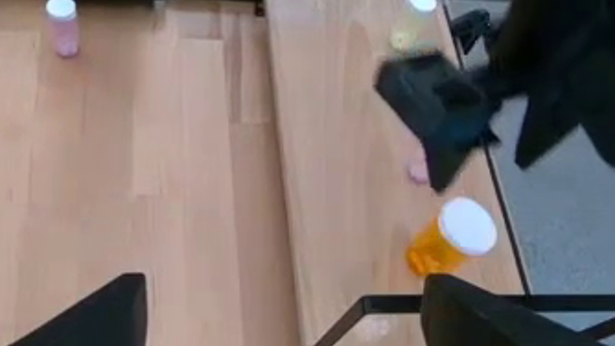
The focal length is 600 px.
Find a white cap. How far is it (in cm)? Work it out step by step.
Location: (464, 219)
Endpoints: (443, 206), (492, 247)
Apparent size = sqrt((492 - 443)^2 + (247 - 206)^2) = 64 px
True size ≈ 4.6 cm
Distance from the camera = focal length * true size / apparent size = 600 * 4.6 / 64 = 43.1 cm
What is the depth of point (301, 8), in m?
0.620
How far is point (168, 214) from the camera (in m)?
0.543
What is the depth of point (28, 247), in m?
0.512
